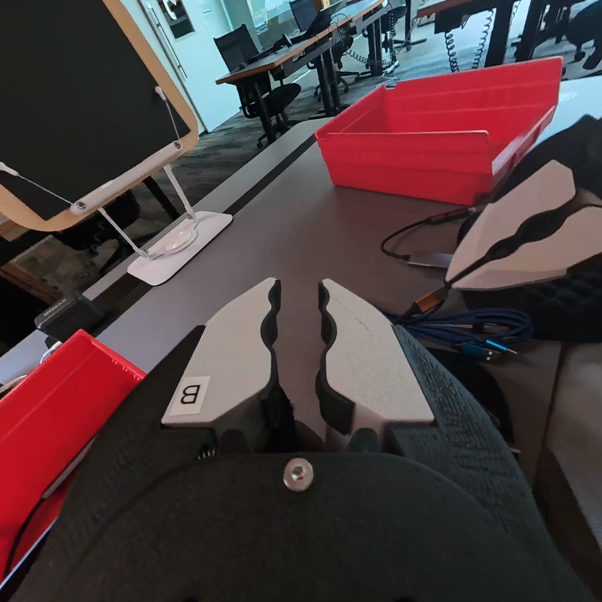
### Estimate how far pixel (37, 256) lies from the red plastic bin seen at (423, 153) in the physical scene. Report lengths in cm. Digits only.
442.7

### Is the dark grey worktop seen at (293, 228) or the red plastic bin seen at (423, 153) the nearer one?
red plastic bin

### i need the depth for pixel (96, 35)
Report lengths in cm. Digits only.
38.0

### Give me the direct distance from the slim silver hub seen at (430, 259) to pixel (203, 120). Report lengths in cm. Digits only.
553.4

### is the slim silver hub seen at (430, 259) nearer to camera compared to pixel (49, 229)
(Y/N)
Y.

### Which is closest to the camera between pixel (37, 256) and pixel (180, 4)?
pixel (37, 256)

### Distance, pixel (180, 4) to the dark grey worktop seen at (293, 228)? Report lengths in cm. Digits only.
567.3

